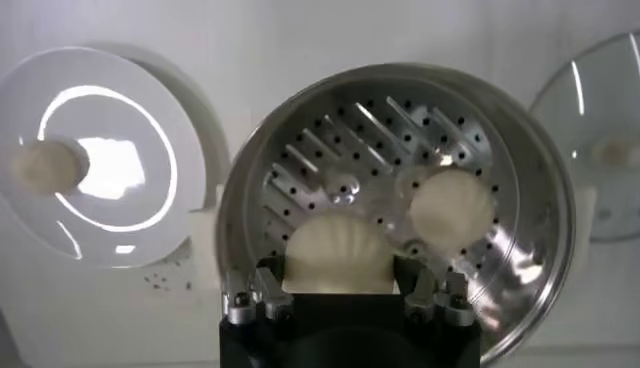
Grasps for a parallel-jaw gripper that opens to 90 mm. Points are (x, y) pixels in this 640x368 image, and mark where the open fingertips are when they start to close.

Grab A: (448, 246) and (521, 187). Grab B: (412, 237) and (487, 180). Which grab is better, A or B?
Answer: B

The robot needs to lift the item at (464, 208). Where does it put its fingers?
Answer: [[411, 236], [485, 177]]

